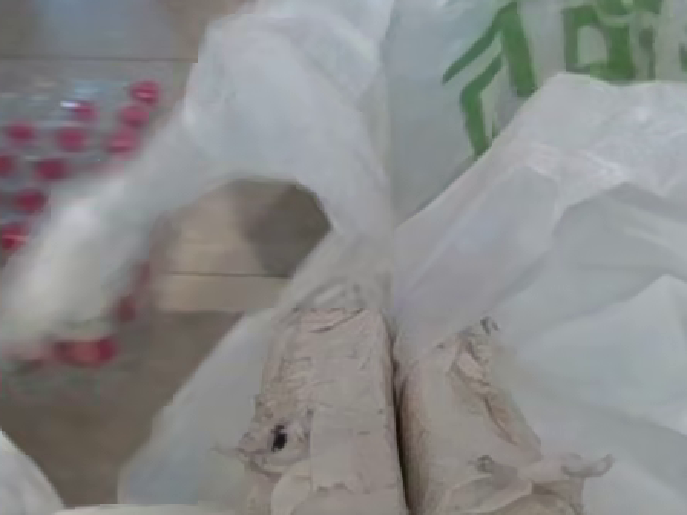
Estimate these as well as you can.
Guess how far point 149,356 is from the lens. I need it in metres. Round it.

1.13 m

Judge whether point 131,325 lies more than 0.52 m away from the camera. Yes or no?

Yes

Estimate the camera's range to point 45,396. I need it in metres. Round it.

1.07 m

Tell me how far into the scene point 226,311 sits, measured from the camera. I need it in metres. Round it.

1.20 m

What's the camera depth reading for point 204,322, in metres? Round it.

1.19 m

